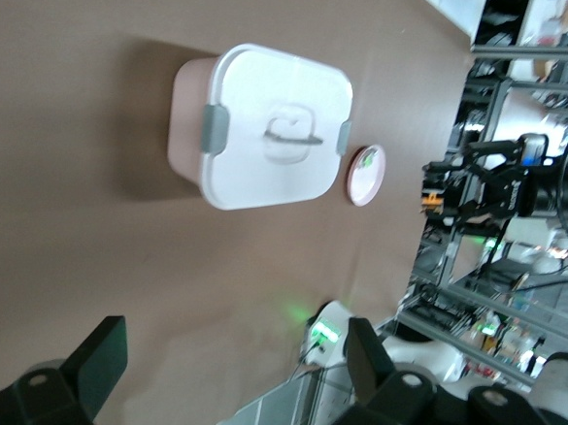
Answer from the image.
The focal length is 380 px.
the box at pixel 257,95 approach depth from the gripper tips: 39.4 cm
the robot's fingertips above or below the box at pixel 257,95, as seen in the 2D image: below
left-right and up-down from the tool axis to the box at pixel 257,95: right 0.6 cm and up 17.3 cm
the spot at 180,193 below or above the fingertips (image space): above
